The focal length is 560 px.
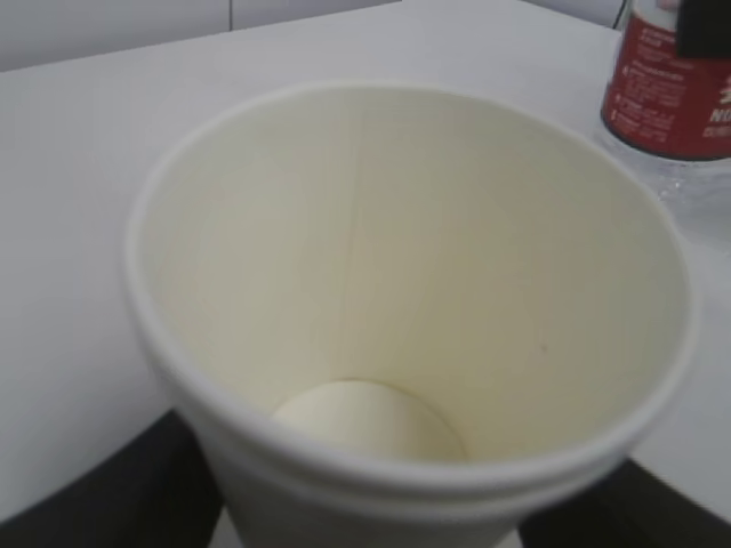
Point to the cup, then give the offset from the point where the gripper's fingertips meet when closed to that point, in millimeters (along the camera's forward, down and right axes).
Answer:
(411,309), offset (13, -19, 9)

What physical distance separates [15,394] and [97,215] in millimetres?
102

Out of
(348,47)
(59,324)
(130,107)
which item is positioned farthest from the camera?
(348,47)

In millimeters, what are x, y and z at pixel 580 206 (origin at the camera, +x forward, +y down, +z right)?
(95, -8, 36)

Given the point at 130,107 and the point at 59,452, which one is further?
the point at 130,107

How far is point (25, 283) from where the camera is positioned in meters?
0.197

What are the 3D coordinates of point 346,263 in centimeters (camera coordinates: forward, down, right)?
(12.4, 0.2, -0.4)

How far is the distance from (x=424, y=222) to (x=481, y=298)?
2.1 cm

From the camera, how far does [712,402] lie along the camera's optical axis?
0.641 feet

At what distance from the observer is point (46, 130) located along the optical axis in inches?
11.20

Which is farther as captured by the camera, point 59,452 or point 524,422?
point 59,452

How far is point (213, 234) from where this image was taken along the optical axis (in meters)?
0.090

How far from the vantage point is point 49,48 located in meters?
0.363

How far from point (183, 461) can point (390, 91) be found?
70 mm

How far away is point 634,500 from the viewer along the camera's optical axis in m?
0.076

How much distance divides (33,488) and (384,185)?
105 millimetres

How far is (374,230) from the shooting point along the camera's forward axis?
0.392 ft

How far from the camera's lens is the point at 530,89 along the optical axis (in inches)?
17.21
